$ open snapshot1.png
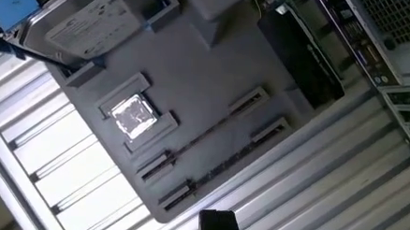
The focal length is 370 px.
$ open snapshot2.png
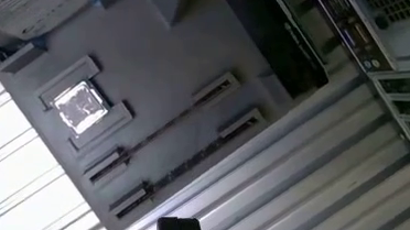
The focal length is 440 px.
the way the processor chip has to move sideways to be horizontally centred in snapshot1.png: right.
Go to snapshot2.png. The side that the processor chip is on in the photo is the left.
